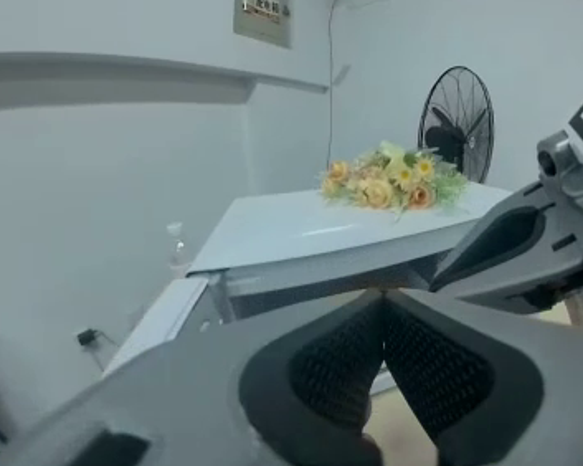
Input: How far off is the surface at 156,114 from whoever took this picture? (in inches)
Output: Its depth is about 42.5 in.
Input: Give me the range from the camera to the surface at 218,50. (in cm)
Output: Depth: 103.5 cm.
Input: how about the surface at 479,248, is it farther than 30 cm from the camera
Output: No.
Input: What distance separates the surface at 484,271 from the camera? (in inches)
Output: Around 5.0 in.
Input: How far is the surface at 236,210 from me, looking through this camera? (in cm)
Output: The surface at 236,210 sits about 40.9 cm away.
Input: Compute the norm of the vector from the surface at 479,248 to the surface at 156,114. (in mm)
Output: Straight line: 1321 mm.
